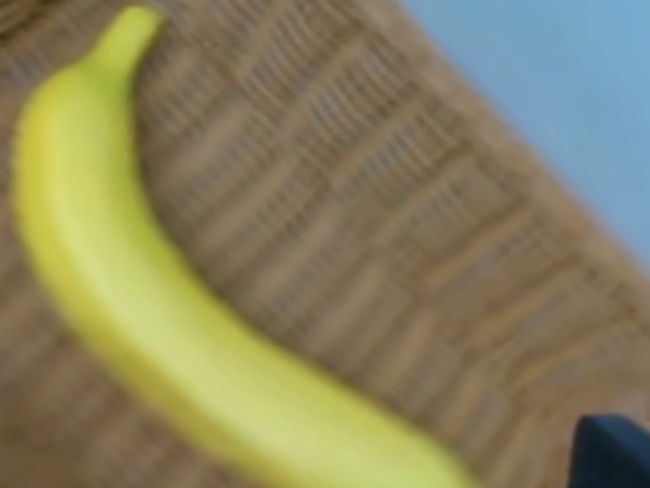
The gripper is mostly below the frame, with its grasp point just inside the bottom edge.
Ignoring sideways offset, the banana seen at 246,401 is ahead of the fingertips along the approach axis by 0.126 m.
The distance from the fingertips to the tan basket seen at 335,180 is 0.208 m.
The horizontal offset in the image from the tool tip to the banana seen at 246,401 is 0.007 m to the right.
